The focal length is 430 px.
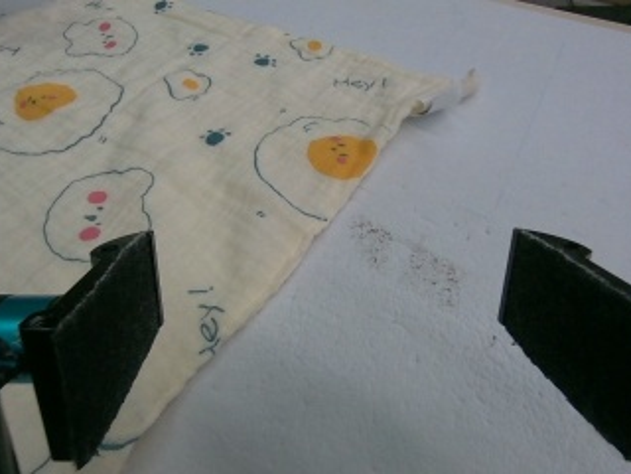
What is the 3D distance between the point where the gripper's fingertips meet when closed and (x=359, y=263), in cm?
6.1

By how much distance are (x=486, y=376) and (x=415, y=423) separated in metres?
0.030

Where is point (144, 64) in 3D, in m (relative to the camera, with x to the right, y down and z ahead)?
(-0.109, -0.110, 0.265)

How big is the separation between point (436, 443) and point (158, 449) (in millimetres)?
82

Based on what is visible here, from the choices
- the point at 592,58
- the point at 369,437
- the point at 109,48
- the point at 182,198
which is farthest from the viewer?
the point at 592,58

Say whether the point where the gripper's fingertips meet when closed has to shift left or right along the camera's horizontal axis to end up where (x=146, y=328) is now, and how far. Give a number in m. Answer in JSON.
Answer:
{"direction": "left", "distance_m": 0.039}

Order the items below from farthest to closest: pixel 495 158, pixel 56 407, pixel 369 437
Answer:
pixel 495 158 → pixel 369 437 → pixel 56 407

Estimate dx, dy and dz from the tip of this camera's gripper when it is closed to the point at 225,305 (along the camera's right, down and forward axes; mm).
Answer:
(-34, 18, 42)

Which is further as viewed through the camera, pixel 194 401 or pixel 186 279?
pixel 186 279

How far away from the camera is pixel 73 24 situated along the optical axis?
11.65 inches

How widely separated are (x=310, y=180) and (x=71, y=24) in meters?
0.235

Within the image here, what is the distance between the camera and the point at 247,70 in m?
0.265

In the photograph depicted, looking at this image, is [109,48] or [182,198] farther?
[109,48]

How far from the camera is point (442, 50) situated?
29.5 cm

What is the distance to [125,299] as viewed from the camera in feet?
0.277

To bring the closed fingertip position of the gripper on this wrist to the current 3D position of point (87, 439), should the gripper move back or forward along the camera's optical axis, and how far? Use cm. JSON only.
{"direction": "back", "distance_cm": 4.6}

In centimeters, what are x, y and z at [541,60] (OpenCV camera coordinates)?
(14.9, -11.7, 29.3)

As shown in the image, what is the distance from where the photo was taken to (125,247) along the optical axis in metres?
0.088

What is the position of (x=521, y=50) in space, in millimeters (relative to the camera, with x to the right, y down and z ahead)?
(140, -127, 300)

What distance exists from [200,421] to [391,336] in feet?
0.227

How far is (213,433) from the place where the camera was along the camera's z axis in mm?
126

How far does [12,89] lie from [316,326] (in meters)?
0.231

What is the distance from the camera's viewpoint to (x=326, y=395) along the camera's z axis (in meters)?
0.136

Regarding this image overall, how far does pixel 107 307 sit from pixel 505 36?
333mm

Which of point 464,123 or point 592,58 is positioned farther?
point 592,58

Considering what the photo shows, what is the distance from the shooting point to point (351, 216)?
0.188 meters

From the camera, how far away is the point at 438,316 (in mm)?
158
